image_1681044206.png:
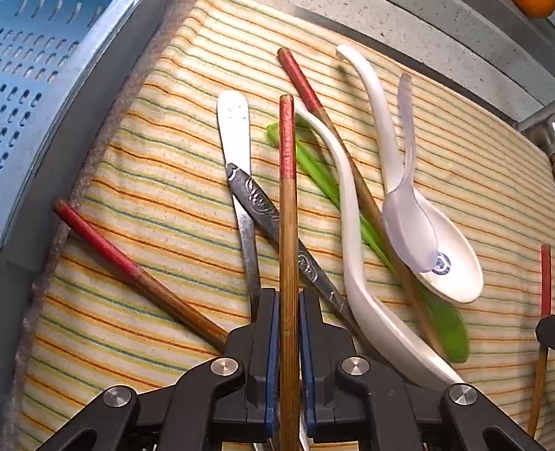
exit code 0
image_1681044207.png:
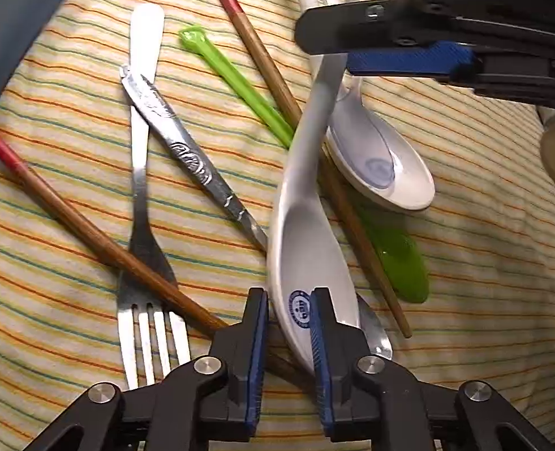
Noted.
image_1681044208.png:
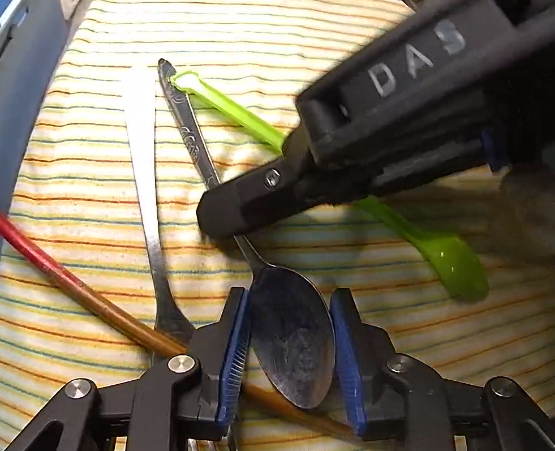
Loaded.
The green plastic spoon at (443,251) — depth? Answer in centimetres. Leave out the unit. 13.9
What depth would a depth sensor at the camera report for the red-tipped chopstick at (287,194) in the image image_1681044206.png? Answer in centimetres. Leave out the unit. 12.9
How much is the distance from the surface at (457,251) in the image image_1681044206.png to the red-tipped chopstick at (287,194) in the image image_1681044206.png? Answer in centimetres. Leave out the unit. 10.6
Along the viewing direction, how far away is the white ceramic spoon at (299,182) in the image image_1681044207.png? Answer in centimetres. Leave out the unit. 12.9
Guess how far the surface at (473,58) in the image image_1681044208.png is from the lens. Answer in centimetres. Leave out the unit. 4.8
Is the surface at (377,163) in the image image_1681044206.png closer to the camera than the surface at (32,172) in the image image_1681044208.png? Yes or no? No.
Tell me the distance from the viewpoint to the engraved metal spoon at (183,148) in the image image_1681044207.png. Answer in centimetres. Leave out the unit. 13.2
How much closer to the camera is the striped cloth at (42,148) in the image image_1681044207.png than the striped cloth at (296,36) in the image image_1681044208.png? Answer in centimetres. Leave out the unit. 6.0
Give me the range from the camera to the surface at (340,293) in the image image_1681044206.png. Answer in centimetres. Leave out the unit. 15.7
